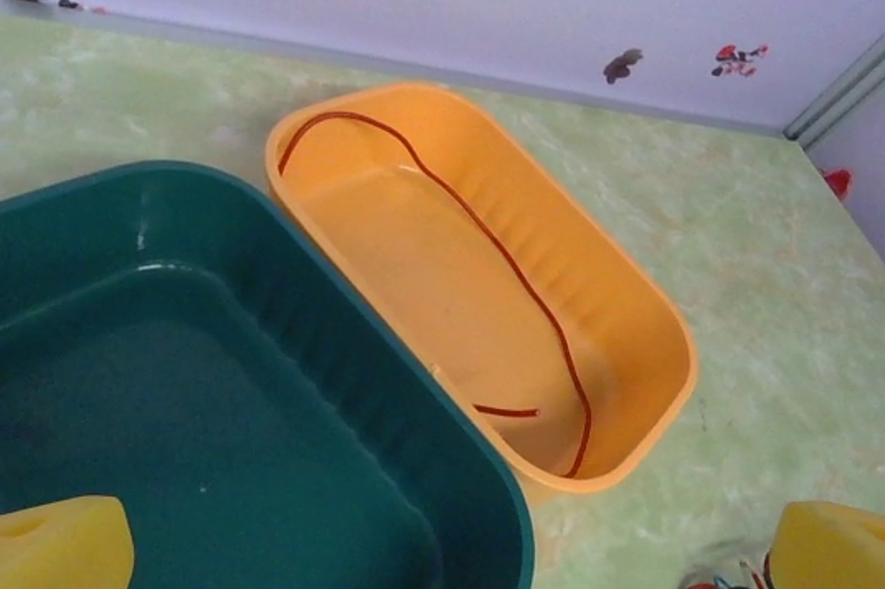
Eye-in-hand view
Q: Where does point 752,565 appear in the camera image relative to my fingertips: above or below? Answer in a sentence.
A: In the camera image, point 752,565 is below the fingertips.
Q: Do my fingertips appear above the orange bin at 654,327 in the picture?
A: No.
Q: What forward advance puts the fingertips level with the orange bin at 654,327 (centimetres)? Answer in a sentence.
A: Along the gripper's pointing direction, the orange bin at 654,327 lies ahead of the fingertips by 25.4 centimetres.
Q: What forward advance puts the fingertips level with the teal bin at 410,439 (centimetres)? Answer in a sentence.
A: Along the gripper's pointing direction, the teal bin at 410,439 lies ahead of the fingertips by 15.4 centimetres.
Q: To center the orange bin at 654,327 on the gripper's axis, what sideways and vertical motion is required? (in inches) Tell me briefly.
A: Go 4.6 inches to the right and 5.2 inches down.
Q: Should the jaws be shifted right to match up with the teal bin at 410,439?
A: no
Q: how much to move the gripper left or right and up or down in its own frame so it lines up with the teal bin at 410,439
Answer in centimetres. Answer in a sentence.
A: It's 1.9 centimetres to the left and 12.9 centimetres down in the gripper's frame.
